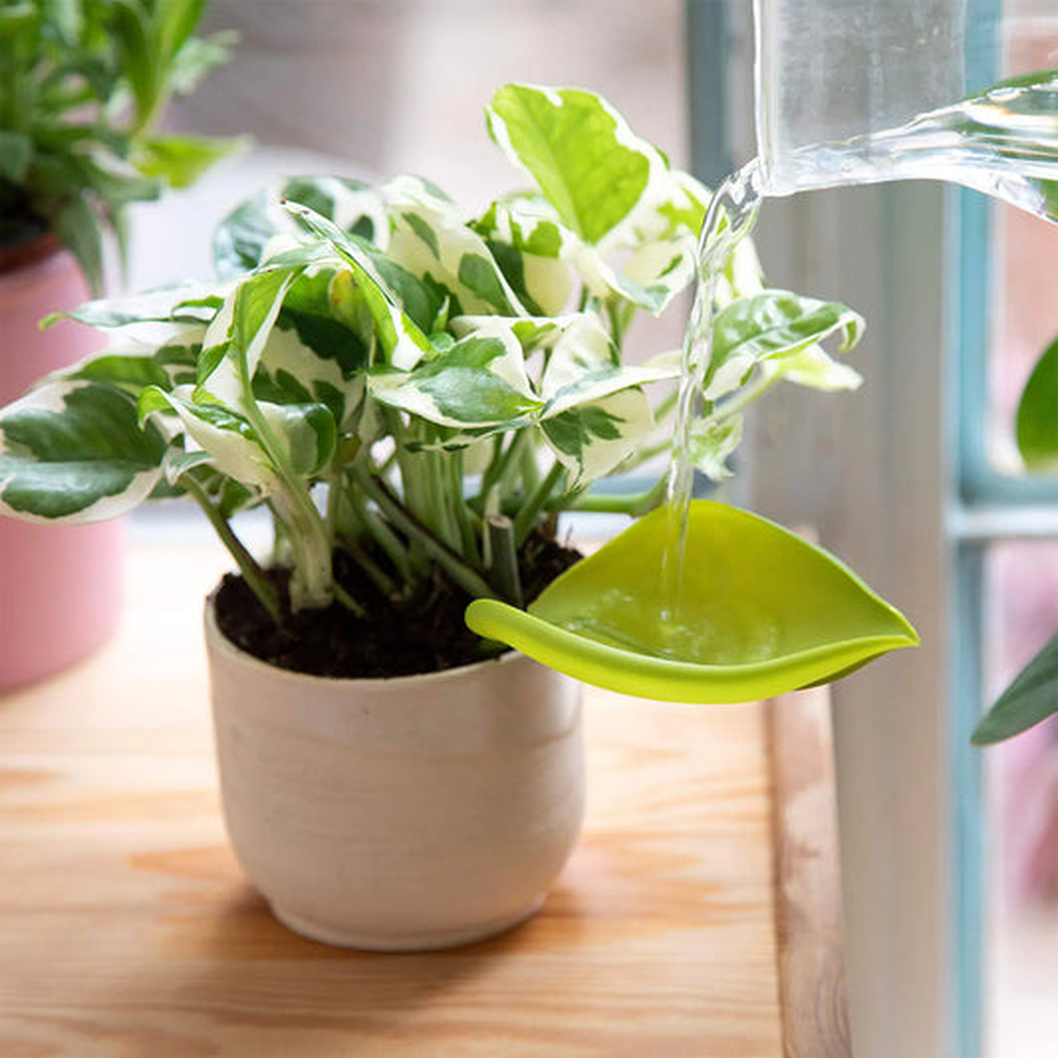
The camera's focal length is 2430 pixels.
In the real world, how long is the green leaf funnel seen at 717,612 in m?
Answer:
It's about 0.136 m long.
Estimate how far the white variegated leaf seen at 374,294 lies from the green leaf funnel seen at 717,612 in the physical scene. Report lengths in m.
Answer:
Approximately 0.159 m.
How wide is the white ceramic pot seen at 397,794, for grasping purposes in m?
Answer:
It measures about 0.119 m.
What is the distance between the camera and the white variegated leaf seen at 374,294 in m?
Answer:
0.706 m.
